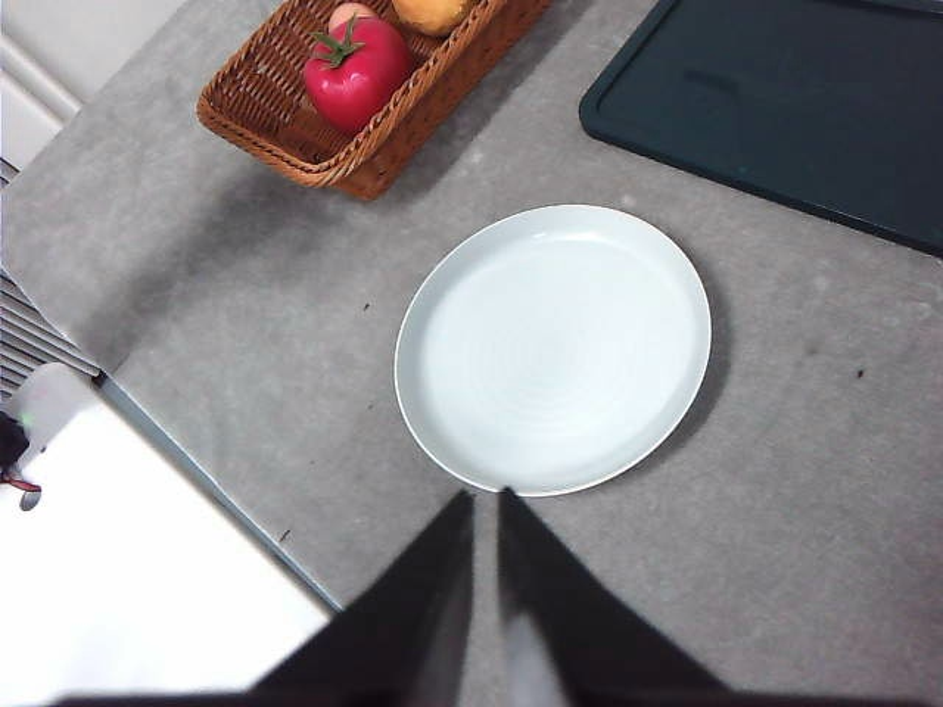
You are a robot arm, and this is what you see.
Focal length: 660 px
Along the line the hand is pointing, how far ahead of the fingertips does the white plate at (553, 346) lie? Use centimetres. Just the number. 26.2
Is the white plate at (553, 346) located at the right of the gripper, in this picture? Yes
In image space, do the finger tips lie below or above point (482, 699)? Above
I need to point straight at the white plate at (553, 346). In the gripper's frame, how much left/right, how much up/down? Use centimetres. 4.1 to the right, 6.7 down
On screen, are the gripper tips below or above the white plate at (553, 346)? Below
